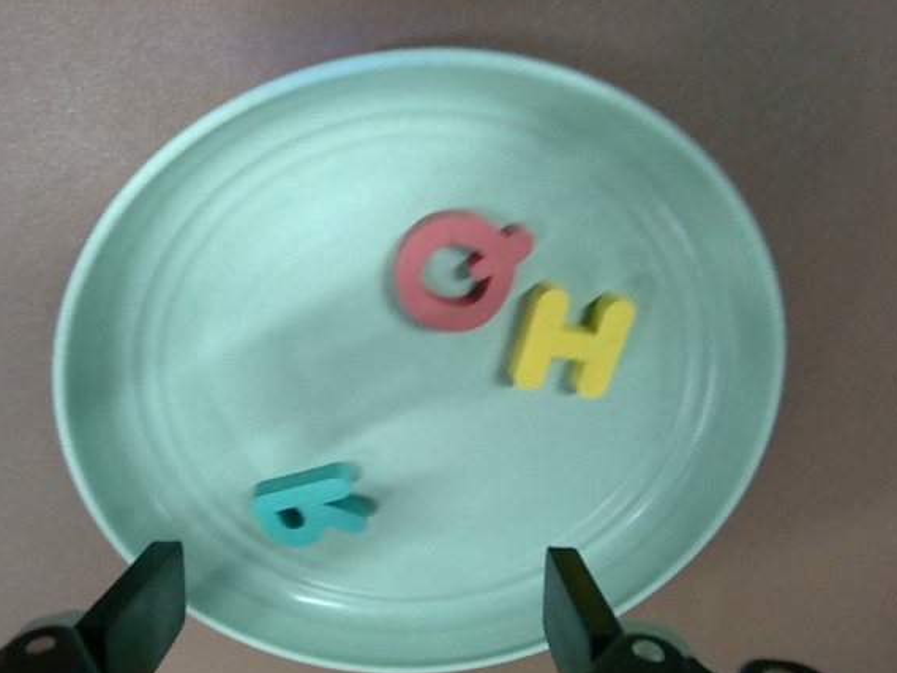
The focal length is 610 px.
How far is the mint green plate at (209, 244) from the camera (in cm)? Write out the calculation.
Real size: about 19.2 cm
Opposite edges: (58, 422), (781, 301)
Size in pixels = sqrt((781 - 58)^2 + (422 - 301)^2) = 733 px
Distance = focal length * real size / size in pixels = 610 * 19.2 / 733 = 16.0 cm
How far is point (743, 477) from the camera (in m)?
0.182
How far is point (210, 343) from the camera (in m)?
0.181
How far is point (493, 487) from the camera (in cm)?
20.8
